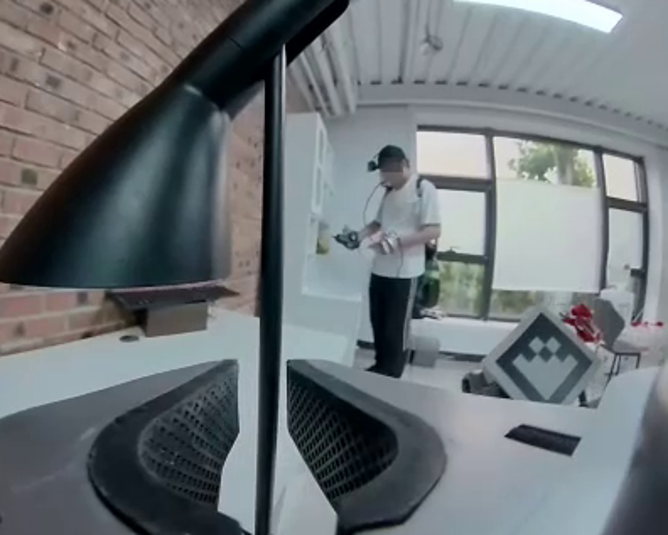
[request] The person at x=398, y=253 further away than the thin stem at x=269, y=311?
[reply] Yes
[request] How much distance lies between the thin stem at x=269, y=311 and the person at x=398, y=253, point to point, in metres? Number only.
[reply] 1.699
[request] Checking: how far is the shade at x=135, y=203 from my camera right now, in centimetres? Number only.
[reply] 7.4
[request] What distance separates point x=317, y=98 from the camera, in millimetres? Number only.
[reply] 2188
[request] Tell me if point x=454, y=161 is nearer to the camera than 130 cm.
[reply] No
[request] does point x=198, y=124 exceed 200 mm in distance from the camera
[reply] No
